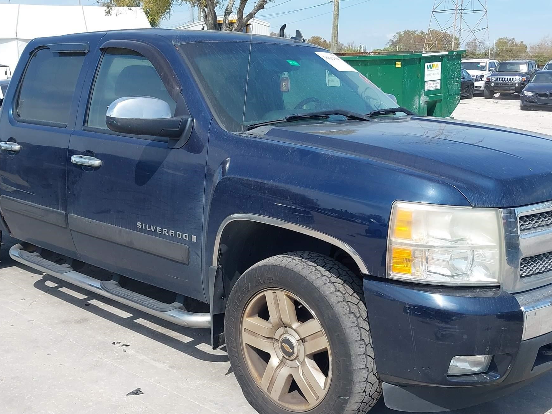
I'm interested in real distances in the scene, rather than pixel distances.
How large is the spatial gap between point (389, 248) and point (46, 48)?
319 cm

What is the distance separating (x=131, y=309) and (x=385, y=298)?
2.69 metres

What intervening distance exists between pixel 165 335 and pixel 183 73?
1.77m

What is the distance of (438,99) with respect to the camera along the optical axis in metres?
14.0

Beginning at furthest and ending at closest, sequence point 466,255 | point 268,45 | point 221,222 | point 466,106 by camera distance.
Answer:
1. point 466,106
2. point 268,45
3. point 221,222
4. point 466,255

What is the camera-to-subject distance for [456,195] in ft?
8.59

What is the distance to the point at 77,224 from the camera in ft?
13.7

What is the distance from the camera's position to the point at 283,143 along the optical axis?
314cm

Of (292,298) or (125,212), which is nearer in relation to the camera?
(292,298)

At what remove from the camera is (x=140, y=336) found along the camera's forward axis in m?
4.37

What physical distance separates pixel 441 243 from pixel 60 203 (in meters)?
2.63

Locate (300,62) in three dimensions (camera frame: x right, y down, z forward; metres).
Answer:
(0.15, -0.91, 4.15)

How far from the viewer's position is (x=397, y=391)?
111 inches

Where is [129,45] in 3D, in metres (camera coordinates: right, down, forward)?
(-0.88, -0.96, 3.96)

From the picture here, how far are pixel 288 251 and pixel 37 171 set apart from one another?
1969mm

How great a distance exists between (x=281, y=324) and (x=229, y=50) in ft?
5.57

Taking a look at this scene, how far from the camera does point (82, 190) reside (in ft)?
13.4

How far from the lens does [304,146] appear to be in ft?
10.0

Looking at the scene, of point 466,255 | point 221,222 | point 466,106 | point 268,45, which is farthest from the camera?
point 466,106

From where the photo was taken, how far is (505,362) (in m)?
2.67

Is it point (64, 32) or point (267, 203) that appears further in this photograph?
point (64, 32)

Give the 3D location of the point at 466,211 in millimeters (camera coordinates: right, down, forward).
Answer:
(752, 16, 2615)

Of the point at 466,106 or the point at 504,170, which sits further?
the point at 466,106
